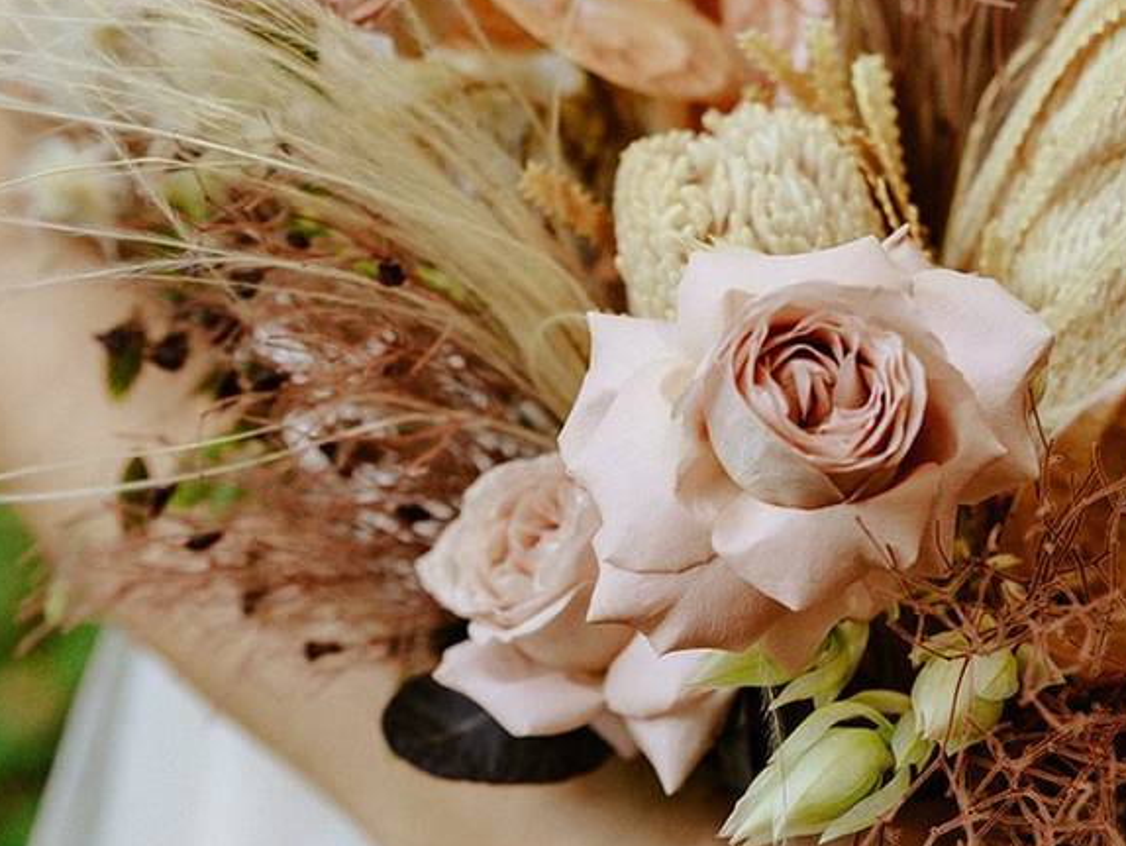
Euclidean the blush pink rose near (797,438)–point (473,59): 18 centimeters
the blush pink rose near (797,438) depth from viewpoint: 41 centimeters
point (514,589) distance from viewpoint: 49 centimeters
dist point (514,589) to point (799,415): 11 centimeters
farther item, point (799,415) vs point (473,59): point (473,59)
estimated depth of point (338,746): 61 centimeters
